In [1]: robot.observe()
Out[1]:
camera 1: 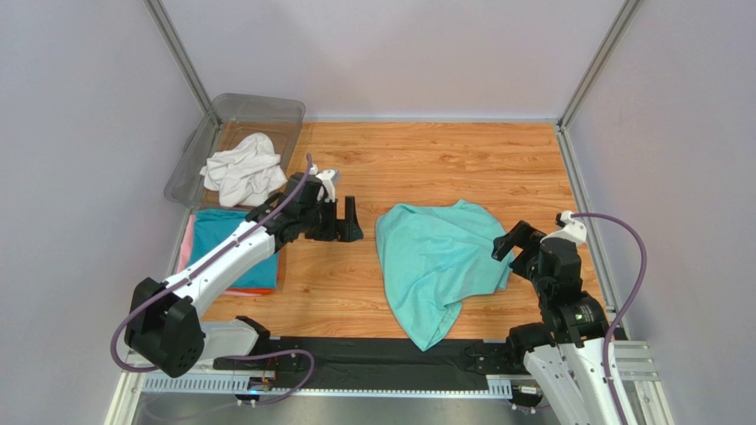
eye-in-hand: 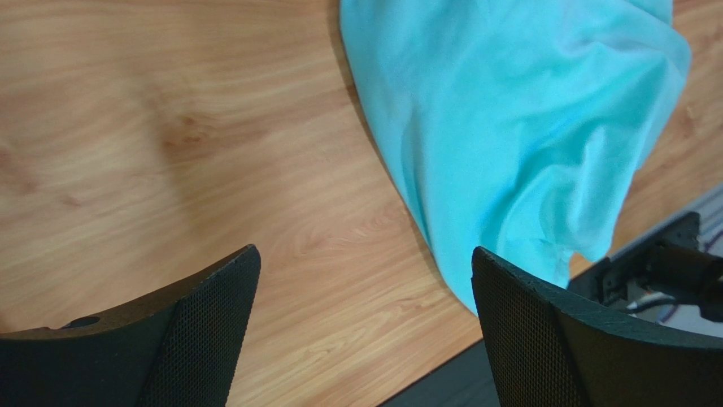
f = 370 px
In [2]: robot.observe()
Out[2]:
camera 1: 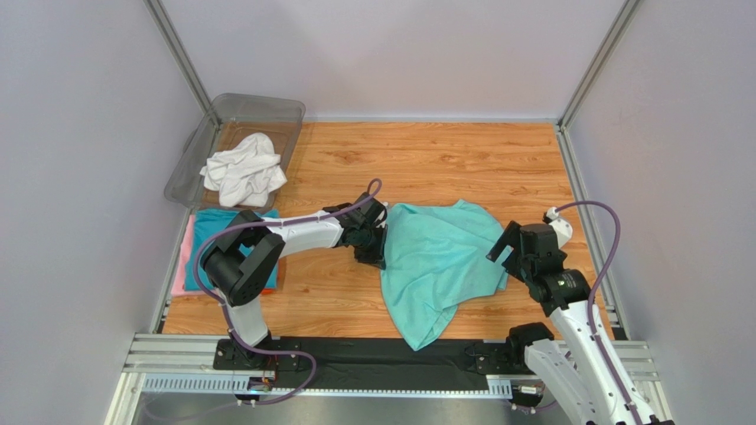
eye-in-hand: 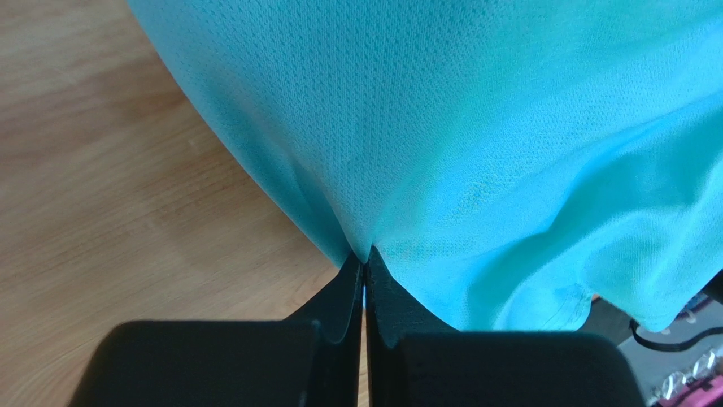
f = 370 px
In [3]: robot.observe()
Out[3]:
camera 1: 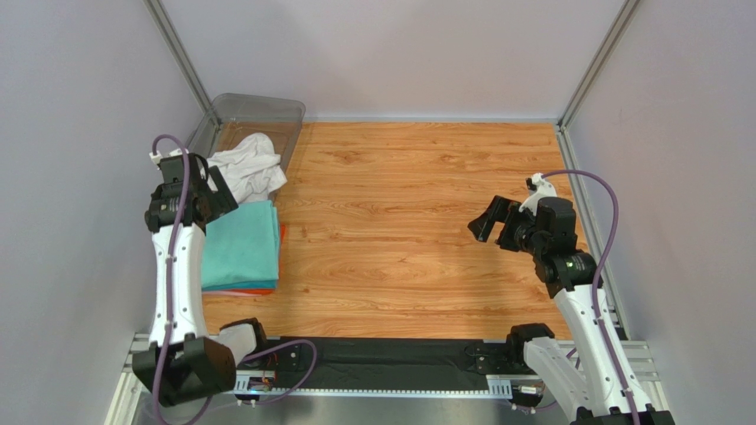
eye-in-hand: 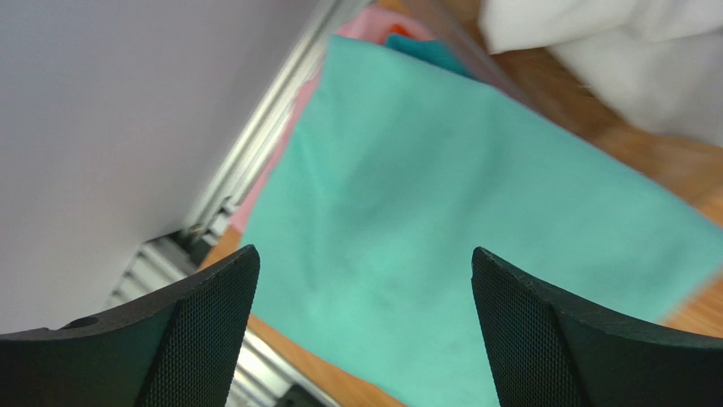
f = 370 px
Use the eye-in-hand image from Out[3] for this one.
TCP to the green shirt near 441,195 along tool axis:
7 centimetres
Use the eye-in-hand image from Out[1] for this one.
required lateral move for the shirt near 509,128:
right
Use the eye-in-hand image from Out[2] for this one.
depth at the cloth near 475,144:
14 centimetres
